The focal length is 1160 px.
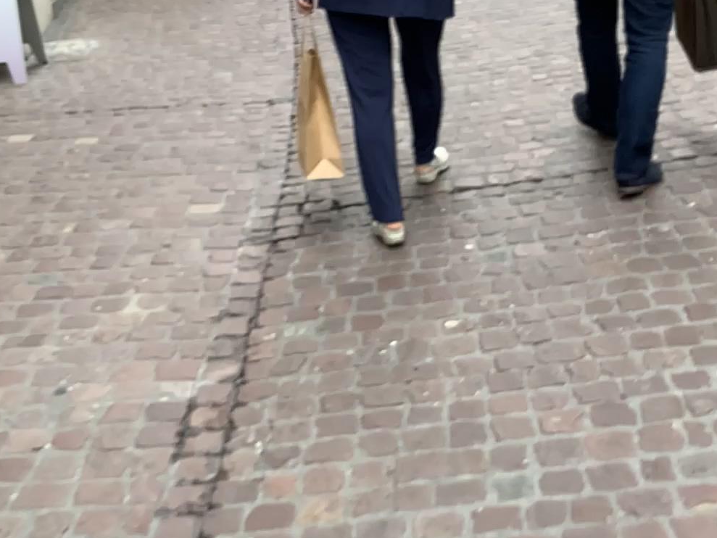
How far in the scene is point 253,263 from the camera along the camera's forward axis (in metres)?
3.67

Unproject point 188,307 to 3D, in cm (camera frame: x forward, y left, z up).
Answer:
(342, 50, -11)

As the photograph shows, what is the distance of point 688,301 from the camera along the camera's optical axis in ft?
9.77

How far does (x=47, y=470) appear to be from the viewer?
2.69 meters

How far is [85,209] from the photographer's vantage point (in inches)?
167

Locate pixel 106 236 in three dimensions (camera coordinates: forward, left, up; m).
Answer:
(3.98, 0.86, 0.11)

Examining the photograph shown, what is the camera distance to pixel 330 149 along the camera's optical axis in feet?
14.5

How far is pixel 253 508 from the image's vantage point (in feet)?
8.09

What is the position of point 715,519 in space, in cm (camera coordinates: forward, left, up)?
(219, -67, -47)

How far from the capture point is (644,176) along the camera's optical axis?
12.1ft

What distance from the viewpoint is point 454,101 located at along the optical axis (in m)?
4.91

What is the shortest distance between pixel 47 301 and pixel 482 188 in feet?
4.87

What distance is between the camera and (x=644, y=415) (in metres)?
2.54

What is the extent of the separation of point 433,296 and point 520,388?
601 millimetres
